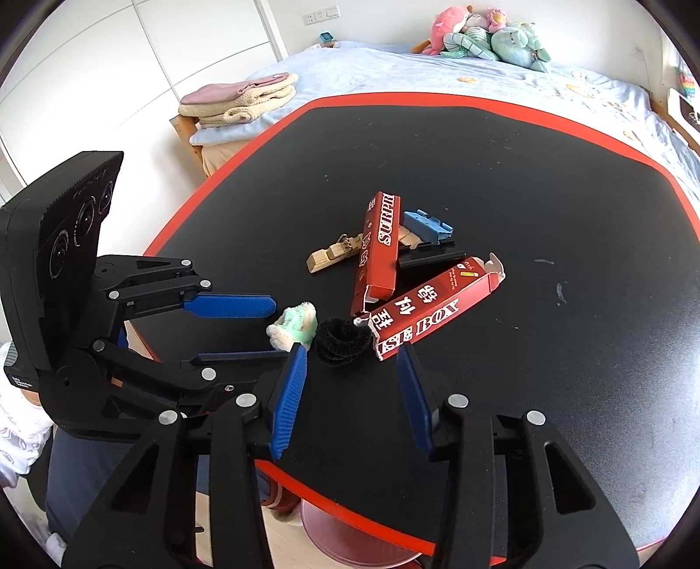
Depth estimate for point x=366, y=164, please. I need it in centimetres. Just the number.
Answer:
25
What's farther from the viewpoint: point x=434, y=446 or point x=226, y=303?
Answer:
point x=226, y=303
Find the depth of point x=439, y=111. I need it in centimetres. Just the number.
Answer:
31
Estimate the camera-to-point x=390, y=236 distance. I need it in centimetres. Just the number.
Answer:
17
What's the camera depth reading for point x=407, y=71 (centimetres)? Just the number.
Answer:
70
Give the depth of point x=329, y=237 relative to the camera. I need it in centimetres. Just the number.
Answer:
21
